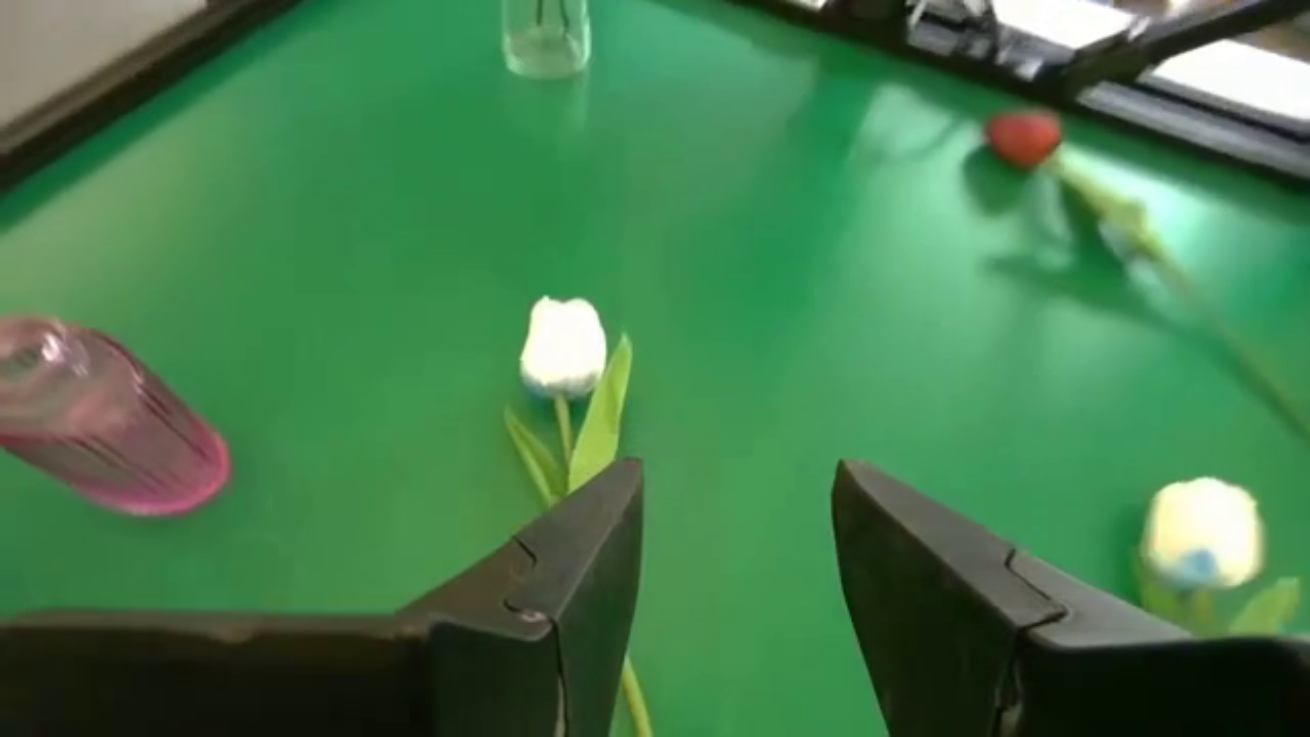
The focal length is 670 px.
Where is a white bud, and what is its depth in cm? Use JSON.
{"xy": [563, 347], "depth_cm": 29.1}
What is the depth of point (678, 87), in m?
0.447
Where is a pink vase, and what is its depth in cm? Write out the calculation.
Pixel: (103, 418)
Opposite edges: (65, 482), (136, 361)
Apparent size = √((136 - 65)² + (482 - 361)²) = 140 px
Actual size ≈ 4.4 cm
Depth = focal length · actual size / apparent size = 670 · 4.4 / 140 = 21.1 cm
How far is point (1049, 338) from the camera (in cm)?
36.2
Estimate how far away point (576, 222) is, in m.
0.370
